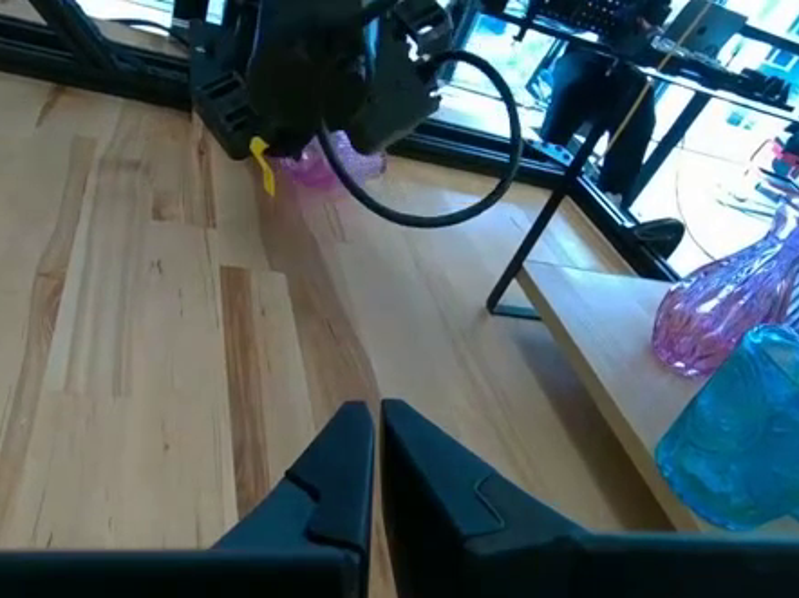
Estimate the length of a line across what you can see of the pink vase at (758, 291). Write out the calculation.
True size ≈ 4.5 cm
Endpoints: (731, 255), (780, 320)
Size in the image = √((780 - 731)² + (320 - 255)²) = 81 px
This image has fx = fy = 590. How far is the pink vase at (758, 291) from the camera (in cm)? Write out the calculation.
Depth = focal length · true size / size in the image = 590 · 4.5 / 81 = 32.8 cm
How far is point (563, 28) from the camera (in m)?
2.179
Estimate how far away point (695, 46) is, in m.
2.606
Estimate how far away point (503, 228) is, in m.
0.549
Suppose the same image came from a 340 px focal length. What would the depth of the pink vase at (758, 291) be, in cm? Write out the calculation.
Depth = focal length · true size / size in the image = 340 · 4.5 / 81 = 18.9 cm
